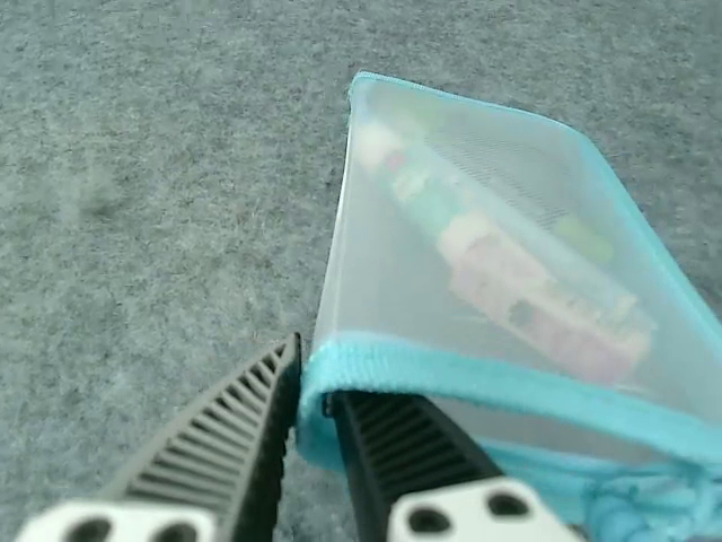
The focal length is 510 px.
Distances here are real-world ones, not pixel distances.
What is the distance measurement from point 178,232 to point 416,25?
162mm

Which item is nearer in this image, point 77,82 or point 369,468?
point 369,468

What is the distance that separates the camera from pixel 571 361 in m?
0.187

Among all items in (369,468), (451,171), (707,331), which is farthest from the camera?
(451,171)

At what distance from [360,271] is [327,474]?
0.248 ft

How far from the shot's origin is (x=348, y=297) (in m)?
0.195

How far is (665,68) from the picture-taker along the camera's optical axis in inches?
10.04

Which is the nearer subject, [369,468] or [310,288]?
[369,468]

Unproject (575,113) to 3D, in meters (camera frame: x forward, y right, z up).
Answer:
(0.243, 0.103, 0.076)

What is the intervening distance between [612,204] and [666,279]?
0.040m

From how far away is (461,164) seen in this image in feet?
0.755

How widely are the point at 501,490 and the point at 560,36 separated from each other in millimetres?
257

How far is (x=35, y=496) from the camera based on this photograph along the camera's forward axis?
17.6 cm

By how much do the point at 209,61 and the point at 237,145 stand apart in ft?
0.180

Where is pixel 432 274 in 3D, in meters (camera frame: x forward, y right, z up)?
(0.203, 0.029, 0.000)

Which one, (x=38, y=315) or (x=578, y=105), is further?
(x=578, y=105)

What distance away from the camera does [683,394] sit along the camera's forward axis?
182 millimetres

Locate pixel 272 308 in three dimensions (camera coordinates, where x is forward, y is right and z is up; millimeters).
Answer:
(205, -35, -14)

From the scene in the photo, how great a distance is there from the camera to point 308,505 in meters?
0.176

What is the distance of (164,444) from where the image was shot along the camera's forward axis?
3.56 inches

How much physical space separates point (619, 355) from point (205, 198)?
0.180 m

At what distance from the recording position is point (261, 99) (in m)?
0.248

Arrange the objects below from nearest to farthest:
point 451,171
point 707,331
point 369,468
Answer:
point 369,468 → point 707,331 → point 451,171
